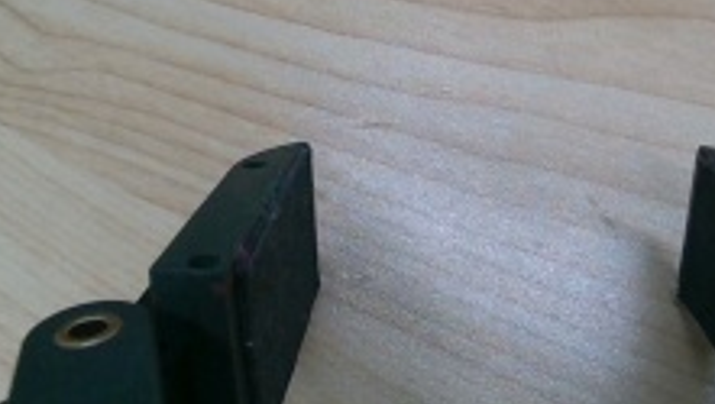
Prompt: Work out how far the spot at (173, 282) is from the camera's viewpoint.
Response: Around 0.067 m.

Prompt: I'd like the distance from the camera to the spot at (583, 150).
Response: Around 0.114 m.

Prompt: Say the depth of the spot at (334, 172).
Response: Around 0.117 m.

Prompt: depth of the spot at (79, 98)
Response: Around 0.130 m.

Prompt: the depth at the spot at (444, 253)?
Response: Around 0.109 m.

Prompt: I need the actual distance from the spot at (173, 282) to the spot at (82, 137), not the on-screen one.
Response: Around 0.068 m.

